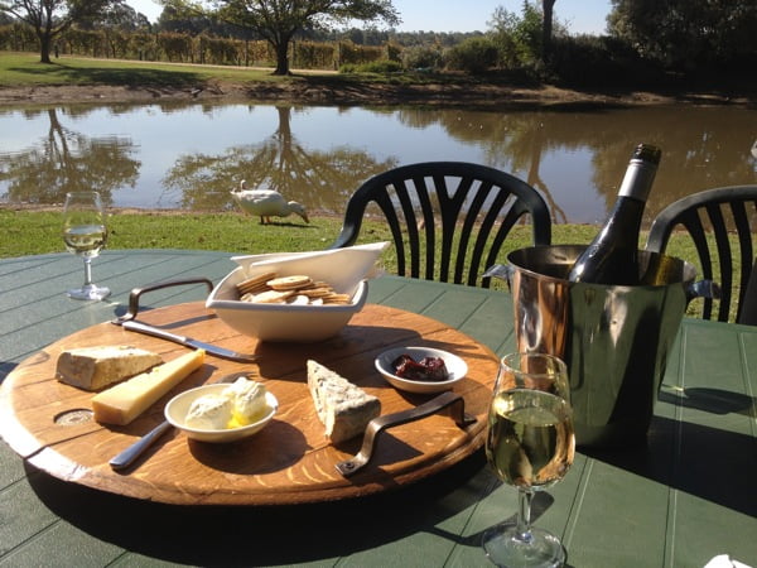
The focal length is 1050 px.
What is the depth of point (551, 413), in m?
0.906
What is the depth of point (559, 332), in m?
1.048
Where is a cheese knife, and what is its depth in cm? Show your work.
Pixel: (186, 341)
Opposite edges: (114, 322), (255, 360)
Size in pixels = √((255 − 114)² + (360 − 322)²) = 146 px
Physical size ≈ 18.6 cm
Depth = focal length × physical size ÷ size in pixels = 1050 × 18.6 ÷ 146 = 133.8 cm
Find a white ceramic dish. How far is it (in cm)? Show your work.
Pixel: (283, 313)
Opposite edges: (206, 304), (358, 311)
Size in pixels = √((358 − 206)² + (311 − 304)²) = 152 px
Physical size ≈ 17.9 cm
Depth = focal length × physical size ÷ size in pixels = 1050 × 17.9 ÷ 152 = 123.7 cm
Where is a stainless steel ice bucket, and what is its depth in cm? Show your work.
Pixel: (602, 335)
Opposite edges: (546, 246), (650, 418)
Size in pixels = √((650 − 546)² + (418 − 246)²) = 201 px
Physical size ≈ 20.1 cm
Depth = focal length × physical size ÷ size in pixels = 1050 × 20.1 ÷ 201 = 105.0 cm
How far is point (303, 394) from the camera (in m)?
1.145
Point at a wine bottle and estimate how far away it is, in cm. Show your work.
Pixel: (621, 227)
Opposite edges: (598, 283), (652, 147)
Size in pixels = √((652 − 598)² + (283 − 147)²) = 146 px
Physical size ≈ 16.3 cm
Depth = focal length × physical size ÷ size in pixels = 1050 × 16.3 ÷ 146 = 117.2 cm
